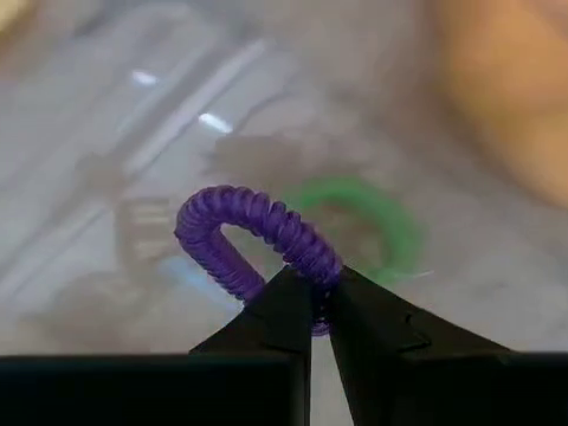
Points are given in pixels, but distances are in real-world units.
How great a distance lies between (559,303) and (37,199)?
0.560 ft

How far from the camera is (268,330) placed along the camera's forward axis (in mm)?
64

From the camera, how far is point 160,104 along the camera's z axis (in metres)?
0.107

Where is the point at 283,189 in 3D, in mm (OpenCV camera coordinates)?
(0, -7, 115)

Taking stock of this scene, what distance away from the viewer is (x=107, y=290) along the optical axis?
114mm

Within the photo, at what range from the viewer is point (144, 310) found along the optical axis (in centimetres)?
11.6

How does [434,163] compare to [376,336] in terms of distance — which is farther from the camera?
[434,163]

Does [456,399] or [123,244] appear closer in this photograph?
[456,399]

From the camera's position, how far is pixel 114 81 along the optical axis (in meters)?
0.104

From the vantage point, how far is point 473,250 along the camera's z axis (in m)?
0.127

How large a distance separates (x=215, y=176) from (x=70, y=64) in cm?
5.0

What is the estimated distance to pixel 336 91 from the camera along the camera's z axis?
112 millimetres

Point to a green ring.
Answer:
(363,210)

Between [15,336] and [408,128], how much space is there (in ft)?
0.444

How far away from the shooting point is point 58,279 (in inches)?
4.39

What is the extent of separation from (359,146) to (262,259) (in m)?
0.046

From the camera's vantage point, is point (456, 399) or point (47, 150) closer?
point (456, 399)

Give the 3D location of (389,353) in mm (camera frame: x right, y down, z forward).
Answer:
(17, 22, 62)

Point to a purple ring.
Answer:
(257, 230)
